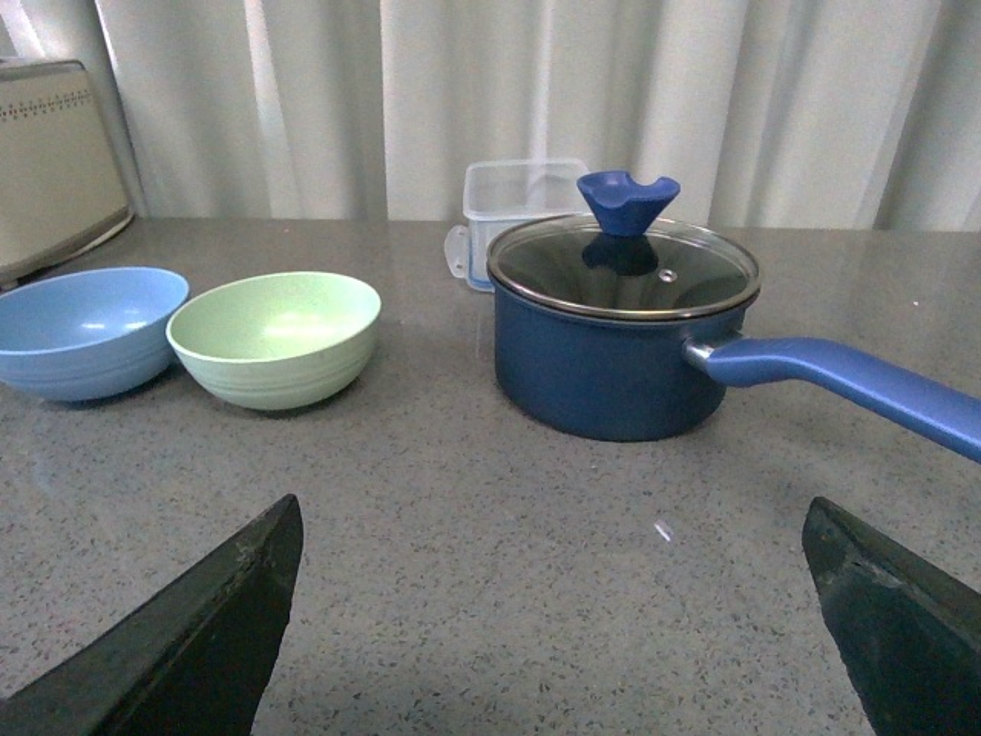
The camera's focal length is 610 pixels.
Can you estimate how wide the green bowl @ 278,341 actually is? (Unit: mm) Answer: 115 millimetres
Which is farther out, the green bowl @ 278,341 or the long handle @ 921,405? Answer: the green bowl
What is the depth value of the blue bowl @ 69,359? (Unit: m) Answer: 0.355 metres
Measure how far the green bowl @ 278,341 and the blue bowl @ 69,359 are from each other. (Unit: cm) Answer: 13.1 centimetres
